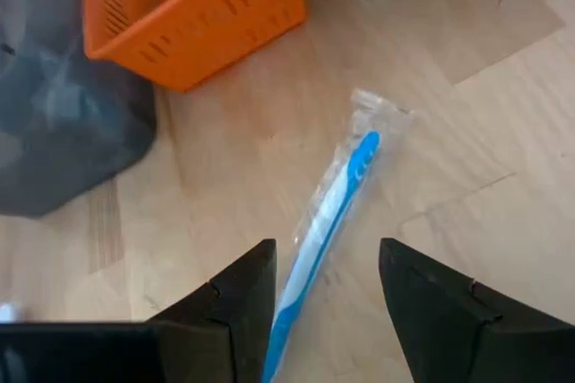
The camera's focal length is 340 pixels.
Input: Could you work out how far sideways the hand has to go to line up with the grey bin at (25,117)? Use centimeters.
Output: Left by 13.0 centimeters
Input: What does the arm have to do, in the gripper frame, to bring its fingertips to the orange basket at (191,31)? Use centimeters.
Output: Left by 6.0 centimeters; up by 7.1 centimeters; forward by 8.5 centimeters
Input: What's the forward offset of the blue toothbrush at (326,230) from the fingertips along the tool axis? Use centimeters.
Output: 3.1 centimeters
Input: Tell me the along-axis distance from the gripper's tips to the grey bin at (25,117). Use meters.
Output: 0.057 meters
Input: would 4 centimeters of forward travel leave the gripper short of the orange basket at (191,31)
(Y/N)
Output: Y
